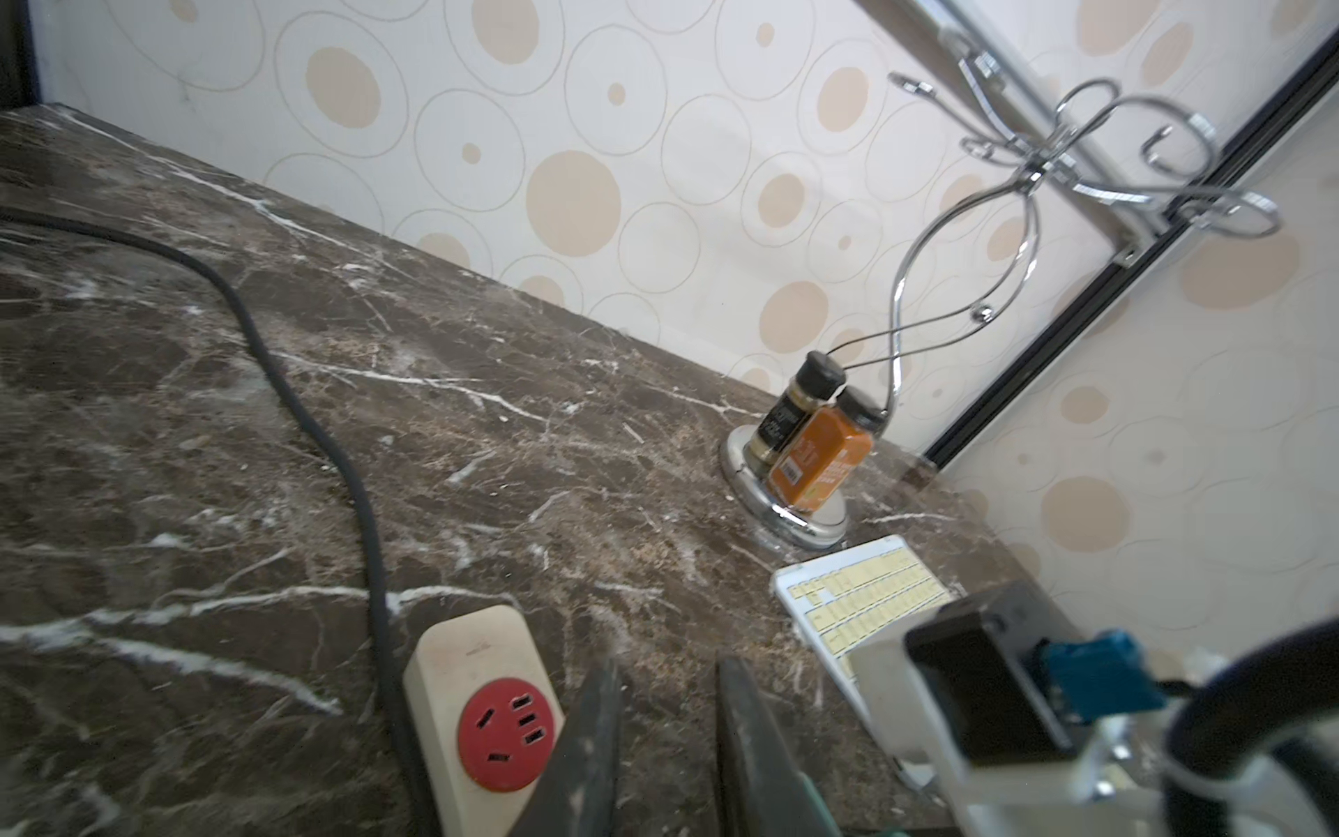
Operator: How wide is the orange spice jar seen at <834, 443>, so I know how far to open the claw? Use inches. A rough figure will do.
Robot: 2 inches
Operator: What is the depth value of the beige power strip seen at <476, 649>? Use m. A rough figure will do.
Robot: 0.20 meters
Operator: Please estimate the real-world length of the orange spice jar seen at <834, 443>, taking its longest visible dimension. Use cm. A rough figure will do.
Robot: 11 centimeters
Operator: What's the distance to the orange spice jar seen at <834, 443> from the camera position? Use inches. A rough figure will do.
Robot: 15 inches
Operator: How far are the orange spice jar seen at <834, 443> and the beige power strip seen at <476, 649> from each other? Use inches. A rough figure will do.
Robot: 12 inches
